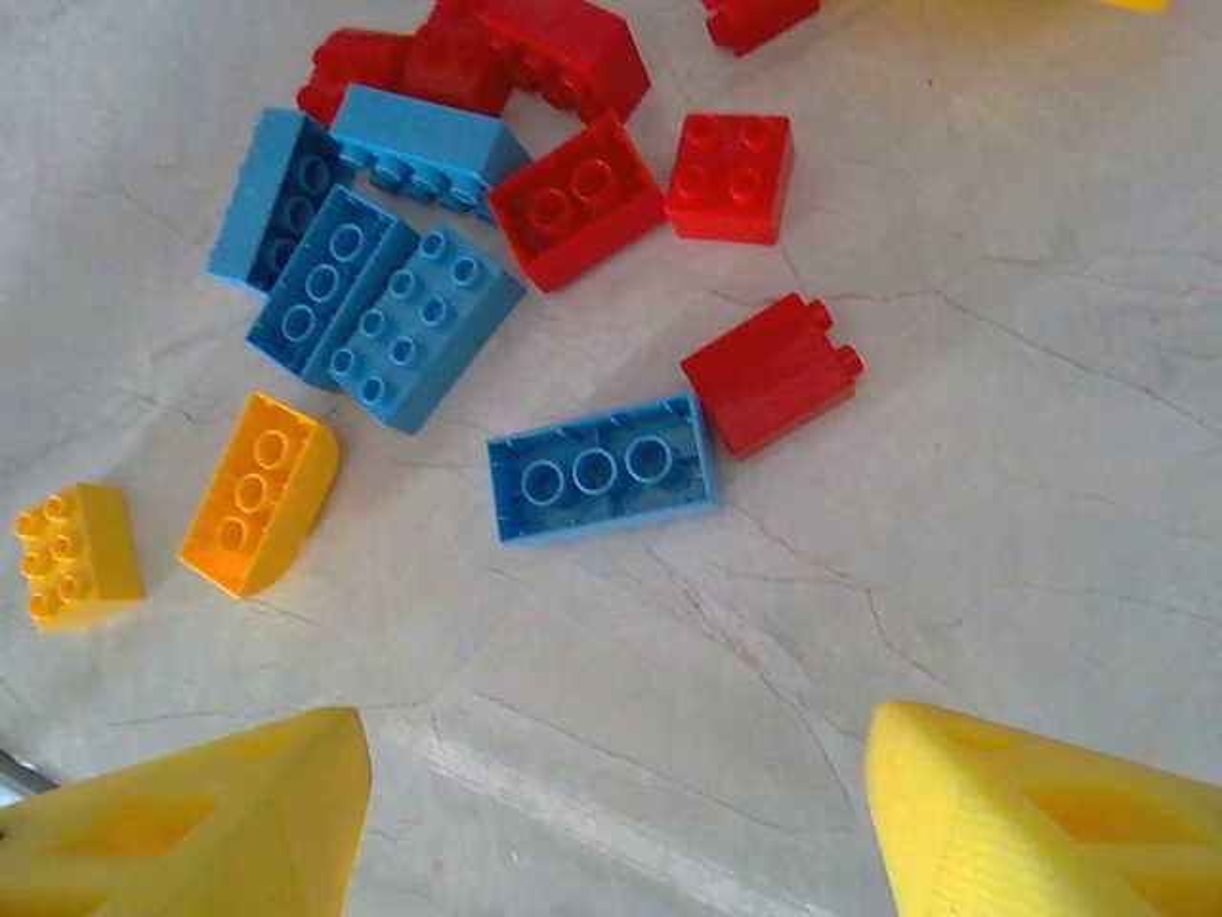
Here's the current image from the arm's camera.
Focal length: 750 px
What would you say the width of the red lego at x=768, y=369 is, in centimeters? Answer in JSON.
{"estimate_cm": 3.9}
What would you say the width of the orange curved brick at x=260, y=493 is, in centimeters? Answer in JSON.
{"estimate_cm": 3.8}
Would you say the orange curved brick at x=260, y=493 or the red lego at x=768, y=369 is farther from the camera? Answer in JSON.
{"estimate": "orange curved brick"}
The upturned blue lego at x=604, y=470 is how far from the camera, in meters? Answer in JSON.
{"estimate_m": 0.216}
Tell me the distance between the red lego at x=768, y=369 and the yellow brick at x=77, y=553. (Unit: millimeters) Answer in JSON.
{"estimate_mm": 256}
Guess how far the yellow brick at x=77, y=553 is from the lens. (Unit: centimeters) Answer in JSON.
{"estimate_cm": 27.4}
